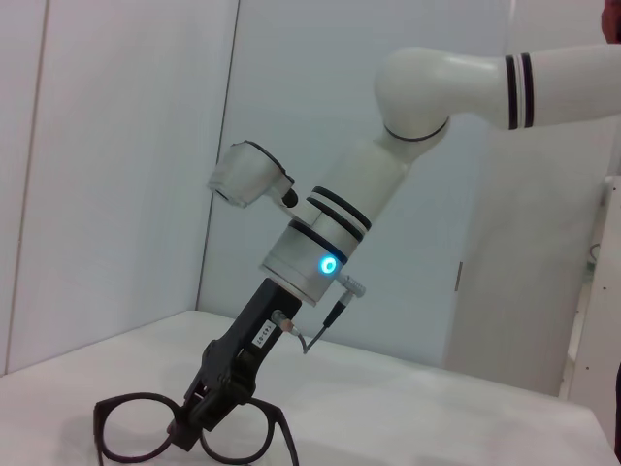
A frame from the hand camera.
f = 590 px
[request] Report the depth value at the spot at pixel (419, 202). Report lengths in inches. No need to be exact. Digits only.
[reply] 33
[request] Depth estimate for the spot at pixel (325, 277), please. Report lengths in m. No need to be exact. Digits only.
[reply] 0.45
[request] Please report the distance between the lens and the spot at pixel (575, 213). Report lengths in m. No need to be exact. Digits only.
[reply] 1.88
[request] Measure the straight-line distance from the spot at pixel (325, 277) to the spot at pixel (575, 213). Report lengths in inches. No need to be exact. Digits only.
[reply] 66
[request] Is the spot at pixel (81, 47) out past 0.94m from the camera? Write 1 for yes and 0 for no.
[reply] 0
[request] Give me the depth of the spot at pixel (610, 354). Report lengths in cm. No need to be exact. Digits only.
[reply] 174
